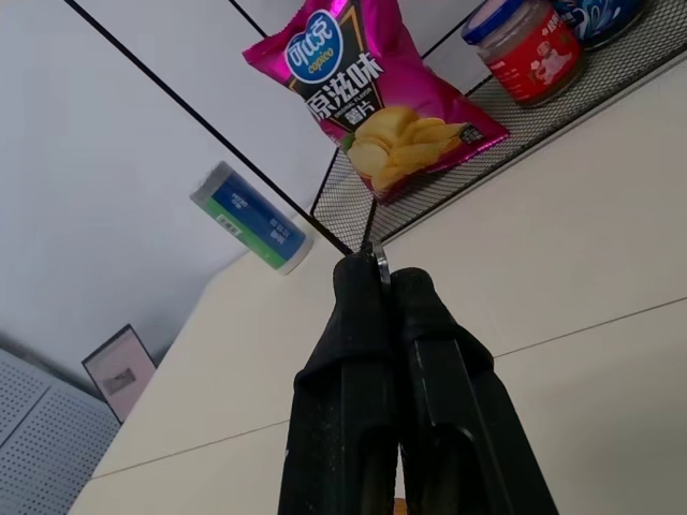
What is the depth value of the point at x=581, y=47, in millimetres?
about 316 mm
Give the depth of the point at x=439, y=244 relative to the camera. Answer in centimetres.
about 31.6 cm
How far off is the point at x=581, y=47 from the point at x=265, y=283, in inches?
about 17.1 in
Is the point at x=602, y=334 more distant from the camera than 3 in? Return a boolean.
true
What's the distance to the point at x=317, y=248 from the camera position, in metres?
about 0.517 m
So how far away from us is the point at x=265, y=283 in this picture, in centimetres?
about 57.9 cm
